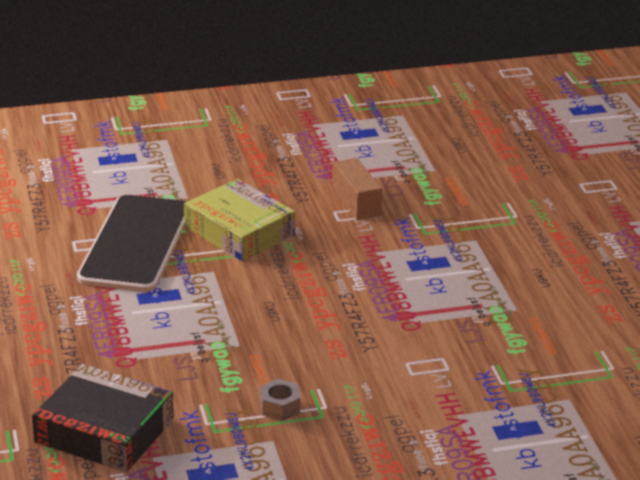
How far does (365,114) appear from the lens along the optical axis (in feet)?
6.50

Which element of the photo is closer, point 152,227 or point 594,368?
point 594,368

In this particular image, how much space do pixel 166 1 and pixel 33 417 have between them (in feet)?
8.64

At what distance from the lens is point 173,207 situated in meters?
1.79

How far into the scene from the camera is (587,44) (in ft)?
12.72

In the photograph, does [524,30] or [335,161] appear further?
[524,30]

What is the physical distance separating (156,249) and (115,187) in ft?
0.45

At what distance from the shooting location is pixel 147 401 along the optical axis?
1495 mm

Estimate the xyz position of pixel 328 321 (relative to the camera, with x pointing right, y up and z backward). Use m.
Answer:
(0.008, -0.074, -1.648)

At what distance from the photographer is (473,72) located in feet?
6.79

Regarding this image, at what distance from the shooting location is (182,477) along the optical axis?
1461mm

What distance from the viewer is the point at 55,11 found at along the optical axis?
397.0cm

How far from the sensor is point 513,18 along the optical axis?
3.98m

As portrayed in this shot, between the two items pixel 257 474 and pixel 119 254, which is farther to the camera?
pixel 119 254

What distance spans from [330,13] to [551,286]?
2353mm

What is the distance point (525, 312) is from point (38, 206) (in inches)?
19.60

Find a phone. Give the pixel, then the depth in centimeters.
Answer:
(134, 243), 173.8 centimeters

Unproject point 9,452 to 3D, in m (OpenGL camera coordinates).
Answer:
(-0.253, -0.173, -1.484)
